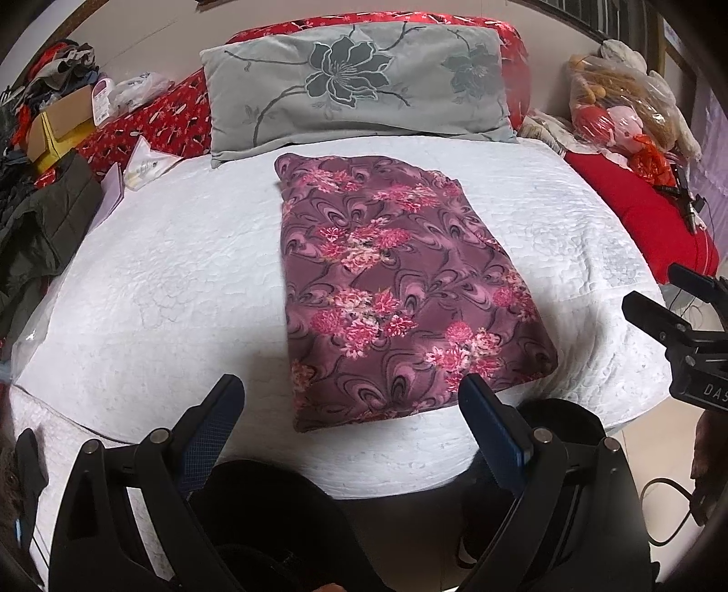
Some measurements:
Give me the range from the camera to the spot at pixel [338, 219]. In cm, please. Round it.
26
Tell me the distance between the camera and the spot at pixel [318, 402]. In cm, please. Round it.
17
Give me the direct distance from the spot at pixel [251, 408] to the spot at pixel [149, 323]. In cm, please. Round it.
15
